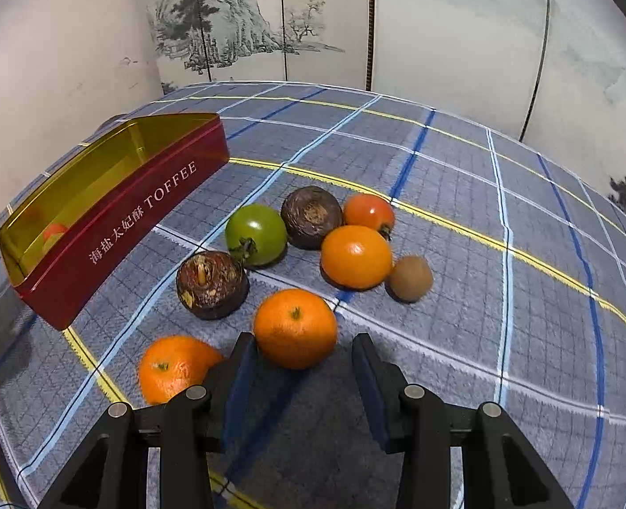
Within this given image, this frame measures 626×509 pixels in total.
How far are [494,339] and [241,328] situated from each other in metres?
0.146

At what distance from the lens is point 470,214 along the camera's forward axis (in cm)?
20.3

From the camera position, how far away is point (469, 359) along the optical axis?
0.122 m

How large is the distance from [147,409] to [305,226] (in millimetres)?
127

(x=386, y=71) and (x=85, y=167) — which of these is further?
(x=386, y=71)

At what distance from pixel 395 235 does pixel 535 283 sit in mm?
121

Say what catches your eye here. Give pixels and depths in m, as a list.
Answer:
- mandarin (295,328): 0.108 m
- counter (504,279): 0.157 m

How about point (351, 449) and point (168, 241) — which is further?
point (168, 241)

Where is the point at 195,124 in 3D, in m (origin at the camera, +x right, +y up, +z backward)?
(-0.125, 0.143, -0.251)

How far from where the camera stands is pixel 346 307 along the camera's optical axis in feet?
0.479

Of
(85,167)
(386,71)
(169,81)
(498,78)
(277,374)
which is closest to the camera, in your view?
(277,374)

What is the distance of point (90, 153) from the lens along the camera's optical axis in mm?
237

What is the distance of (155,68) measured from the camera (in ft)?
4.219

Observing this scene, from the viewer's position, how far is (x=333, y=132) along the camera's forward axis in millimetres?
305

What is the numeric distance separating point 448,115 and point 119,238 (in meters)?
0.508

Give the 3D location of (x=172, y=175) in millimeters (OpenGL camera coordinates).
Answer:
(-114, 67, -196)

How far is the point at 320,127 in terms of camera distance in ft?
1.041

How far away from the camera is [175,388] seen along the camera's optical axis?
0.085 metres
